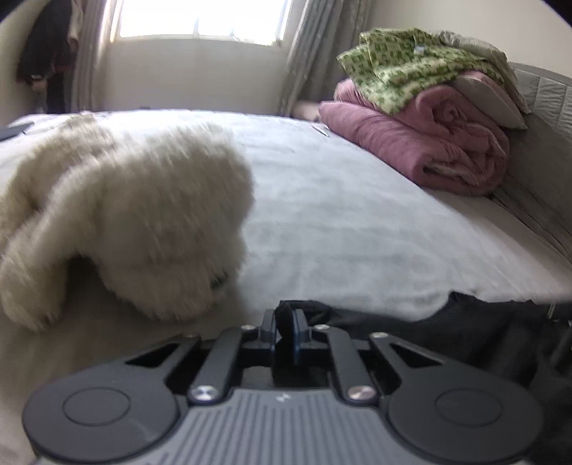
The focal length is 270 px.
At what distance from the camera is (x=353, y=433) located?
0.047 m

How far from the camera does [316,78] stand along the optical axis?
1.727 m

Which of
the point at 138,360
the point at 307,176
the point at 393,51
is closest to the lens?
the point at 138,360

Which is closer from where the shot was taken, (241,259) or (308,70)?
(241,259)

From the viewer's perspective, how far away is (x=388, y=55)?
0.673 meters

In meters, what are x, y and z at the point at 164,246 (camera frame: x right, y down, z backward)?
(-0.065, -0.003, -0.138)

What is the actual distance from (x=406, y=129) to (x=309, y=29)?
153.9 cm

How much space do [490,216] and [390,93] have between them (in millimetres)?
442

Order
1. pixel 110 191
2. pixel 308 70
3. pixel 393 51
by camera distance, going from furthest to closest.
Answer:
pixel 308 70
pixel 393 51
pixel 110 191

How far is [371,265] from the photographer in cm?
27.3

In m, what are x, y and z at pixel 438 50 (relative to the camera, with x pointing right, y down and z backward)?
(0.491, -0.633, -0.552)

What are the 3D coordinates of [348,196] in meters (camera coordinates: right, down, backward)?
(0.107, -0.091, -0.423)

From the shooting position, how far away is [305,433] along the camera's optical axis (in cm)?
4.8

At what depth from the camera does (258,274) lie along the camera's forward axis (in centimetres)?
22.8

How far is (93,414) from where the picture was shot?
0.146 feet

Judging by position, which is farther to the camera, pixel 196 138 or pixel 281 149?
pixel 281 149

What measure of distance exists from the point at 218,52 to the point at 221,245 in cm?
208.7

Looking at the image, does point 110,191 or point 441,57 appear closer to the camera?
point 110,191

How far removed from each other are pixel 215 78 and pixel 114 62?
0.845 metres

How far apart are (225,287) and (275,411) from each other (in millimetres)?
143

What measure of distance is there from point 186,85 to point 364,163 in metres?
1.703

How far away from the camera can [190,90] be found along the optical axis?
166.7cm

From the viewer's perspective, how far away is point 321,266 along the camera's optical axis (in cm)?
25.3
